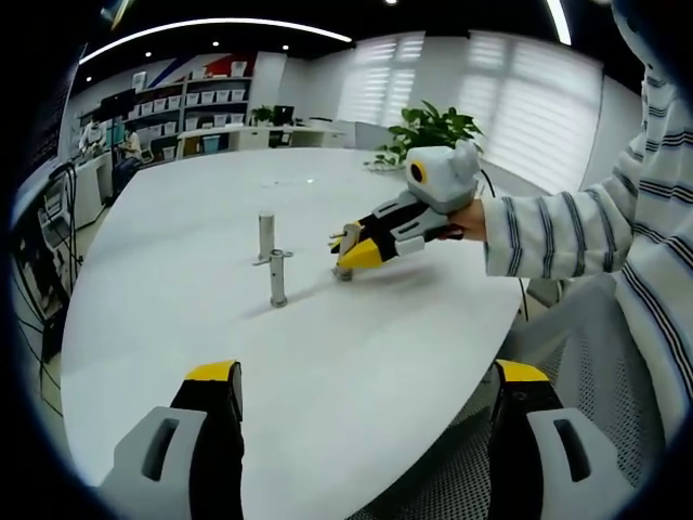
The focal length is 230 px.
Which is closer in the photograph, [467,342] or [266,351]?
[266,351]

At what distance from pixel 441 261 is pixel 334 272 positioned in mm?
189

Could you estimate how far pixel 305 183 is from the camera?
57.4 centimetres

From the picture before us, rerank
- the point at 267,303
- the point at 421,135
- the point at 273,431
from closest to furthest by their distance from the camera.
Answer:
the point at 273,431 → the point at 267,303 → the point at 421,135

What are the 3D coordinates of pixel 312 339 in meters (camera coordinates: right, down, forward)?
(-0.047, 0.070, 0.206)

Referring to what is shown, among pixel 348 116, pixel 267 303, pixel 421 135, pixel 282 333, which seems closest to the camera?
pixel 282 333

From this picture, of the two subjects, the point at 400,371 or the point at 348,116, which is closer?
the point at 400,371

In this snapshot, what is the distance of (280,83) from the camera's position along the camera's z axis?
378.3cm

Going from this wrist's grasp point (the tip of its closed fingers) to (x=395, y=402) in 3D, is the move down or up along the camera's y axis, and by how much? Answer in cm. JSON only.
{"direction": "down", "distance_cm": 5.7}

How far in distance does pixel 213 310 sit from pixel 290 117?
3873mm

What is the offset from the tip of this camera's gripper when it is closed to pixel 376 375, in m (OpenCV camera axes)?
(0.009, 0.039, 0.073)

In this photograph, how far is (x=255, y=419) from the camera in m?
0.131

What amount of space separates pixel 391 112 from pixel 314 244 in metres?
3.317

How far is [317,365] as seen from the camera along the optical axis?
0.185m

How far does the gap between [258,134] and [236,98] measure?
99.73 inches

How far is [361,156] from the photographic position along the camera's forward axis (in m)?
1.126

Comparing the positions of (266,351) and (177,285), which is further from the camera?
(177,285)

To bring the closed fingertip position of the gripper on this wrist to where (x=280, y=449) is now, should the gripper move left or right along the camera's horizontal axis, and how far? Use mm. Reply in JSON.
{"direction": "left", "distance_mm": 61}

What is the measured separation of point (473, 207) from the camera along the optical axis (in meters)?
0.250

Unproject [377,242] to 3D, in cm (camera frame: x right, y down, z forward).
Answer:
(1.7, -2.6, 25.3)

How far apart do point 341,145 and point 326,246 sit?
325.2cm

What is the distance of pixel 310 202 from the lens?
1.542 ft

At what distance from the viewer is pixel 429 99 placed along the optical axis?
2.289 m

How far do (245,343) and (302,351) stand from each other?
5.5 centimetres

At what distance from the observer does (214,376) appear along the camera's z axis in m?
0.076

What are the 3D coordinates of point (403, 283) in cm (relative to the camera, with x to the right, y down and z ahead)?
(5.5, 2.4, 30.4)

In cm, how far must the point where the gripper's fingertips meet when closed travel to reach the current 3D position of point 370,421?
7.4
